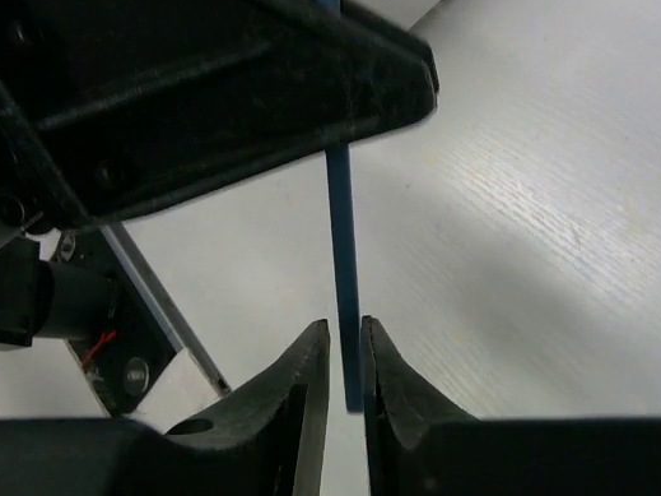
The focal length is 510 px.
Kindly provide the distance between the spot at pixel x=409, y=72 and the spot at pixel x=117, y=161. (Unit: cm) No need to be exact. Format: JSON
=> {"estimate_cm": 7}
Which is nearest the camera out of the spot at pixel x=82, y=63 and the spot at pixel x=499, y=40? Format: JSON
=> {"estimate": "spot at pixel x=82, y=63"}
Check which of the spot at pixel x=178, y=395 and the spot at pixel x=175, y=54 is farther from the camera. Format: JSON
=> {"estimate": "spot at pixel x=178, y=395"}
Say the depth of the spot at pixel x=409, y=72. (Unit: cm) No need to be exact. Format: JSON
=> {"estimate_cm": 10}
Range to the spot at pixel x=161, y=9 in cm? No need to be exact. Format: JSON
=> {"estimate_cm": 10}
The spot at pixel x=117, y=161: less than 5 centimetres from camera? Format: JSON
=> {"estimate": false}
